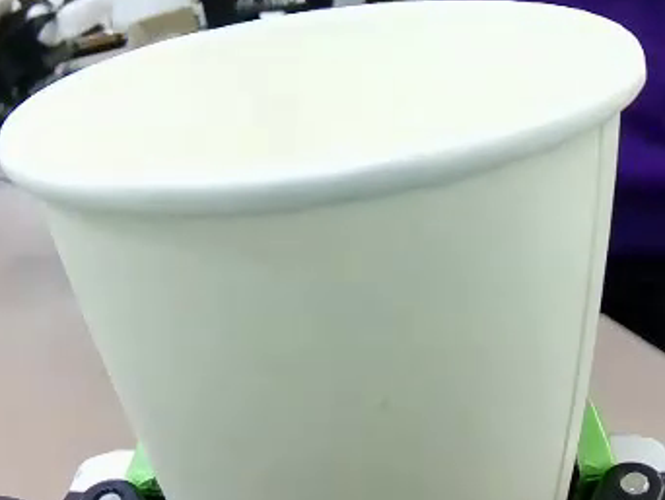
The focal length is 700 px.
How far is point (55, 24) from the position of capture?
55.2 centimetres

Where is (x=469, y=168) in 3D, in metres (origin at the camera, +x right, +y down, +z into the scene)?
(0.012, -0.007, 0.058)

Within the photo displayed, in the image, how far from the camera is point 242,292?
0.064 meters

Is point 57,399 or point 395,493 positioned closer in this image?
point 395,493

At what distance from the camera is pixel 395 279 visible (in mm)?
63

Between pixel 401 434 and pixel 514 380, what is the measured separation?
1.4 cm

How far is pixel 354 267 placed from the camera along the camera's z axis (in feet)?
0.202

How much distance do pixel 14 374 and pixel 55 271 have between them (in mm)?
187

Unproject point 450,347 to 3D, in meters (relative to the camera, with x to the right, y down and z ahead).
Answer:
(0.011, 0.010, 0.068)

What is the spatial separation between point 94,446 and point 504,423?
0.413 m

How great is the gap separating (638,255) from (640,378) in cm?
14.1

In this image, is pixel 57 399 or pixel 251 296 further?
pixel 57 399

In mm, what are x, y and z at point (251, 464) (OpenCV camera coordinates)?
(-9, 24, 77)

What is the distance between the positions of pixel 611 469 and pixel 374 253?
0.212ft

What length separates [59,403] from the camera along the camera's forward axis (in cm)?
48.3

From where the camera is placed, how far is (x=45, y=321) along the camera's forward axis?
0.599 m

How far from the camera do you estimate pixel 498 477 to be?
0.269 feet

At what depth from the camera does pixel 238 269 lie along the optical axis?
62 mm

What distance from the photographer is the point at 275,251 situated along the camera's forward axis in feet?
0.198

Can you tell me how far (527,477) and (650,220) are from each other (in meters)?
0.465
